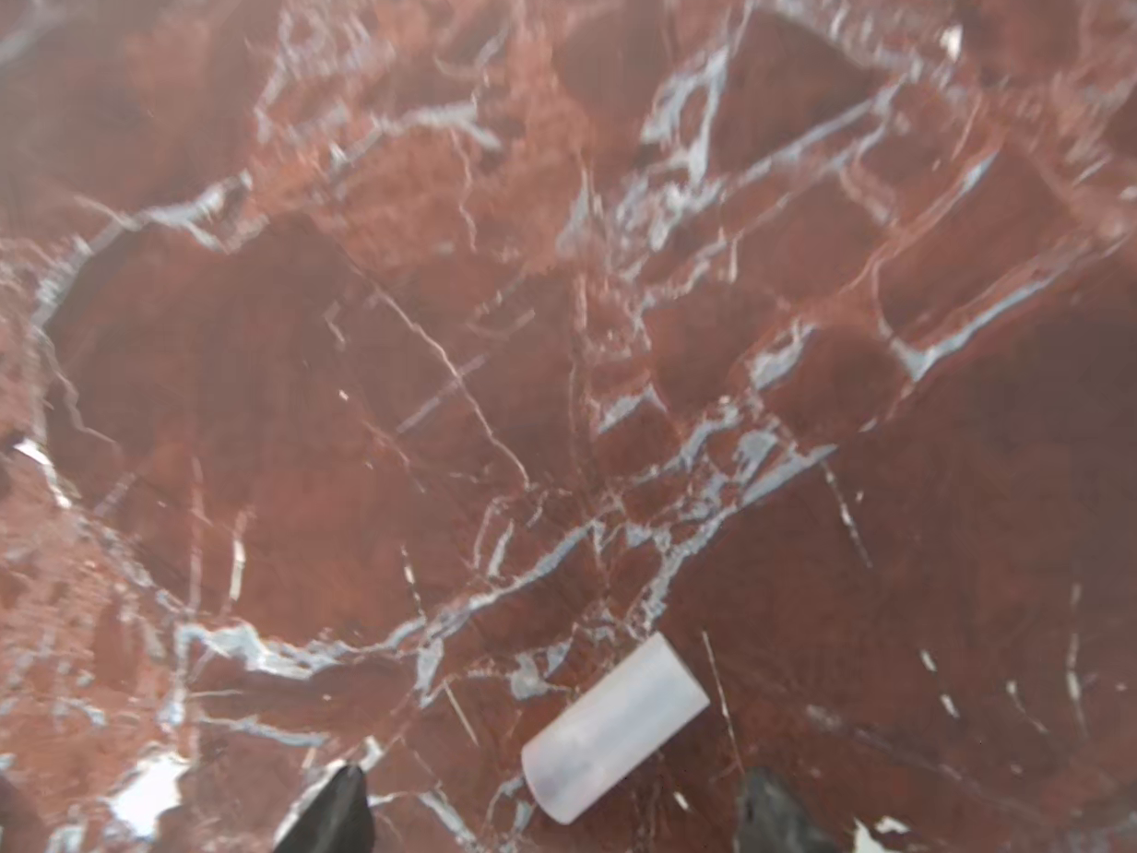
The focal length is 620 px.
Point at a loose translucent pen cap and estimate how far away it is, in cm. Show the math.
Position in the image: (612, 723)
Opposite edges: (533, 795), (684, 666)
Size in the image = sqrt((684 - 533)^2 + (795 - 666)^2) = 199 px
Physical size ≈ 4.0 cm
Distance from the camera = focal length * physical size / size in the image = 620 * 4.0 / 199 = 12.5 cm
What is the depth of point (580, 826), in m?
0.126
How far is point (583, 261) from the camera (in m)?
0.154
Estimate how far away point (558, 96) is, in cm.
16.7
